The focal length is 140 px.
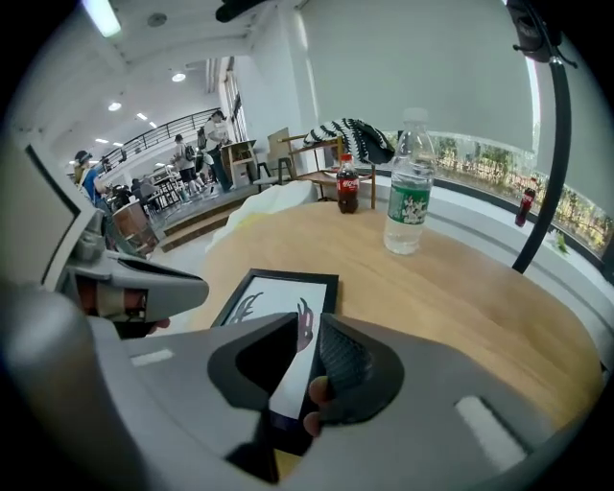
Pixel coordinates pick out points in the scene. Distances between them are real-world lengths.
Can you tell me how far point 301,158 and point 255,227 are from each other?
1464 millimetres

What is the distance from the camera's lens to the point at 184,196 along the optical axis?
3.187m

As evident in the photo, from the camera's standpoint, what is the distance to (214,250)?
0.367 meters

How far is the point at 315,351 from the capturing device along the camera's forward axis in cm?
13.8

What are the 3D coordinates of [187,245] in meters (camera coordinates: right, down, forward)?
(-1.531, 0.039, 1.516)

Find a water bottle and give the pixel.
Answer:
(410, 197)

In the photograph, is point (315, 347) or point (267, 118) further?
point (267, 118)

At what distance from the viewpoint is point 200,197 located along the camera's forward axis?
8.672ft

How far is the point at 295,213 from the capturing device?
1.624 ft

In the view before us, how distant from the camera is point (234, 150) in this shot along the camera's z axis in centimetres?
213.7

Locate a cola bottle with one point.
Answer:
(347, 185)

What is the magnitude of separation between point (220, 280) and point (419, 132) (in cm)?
42.7

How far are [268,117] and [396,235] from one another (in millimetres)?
2600

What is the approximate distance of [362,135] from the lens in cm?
63.0

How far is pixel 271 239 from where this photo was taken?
1.223 feet

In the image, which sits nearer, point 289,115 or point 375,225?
point 375,225

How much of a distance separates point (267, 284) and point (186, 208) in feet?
9.558

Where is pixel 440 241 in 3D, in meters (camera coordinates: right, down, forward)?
(0.302, -0.002, 0.262)
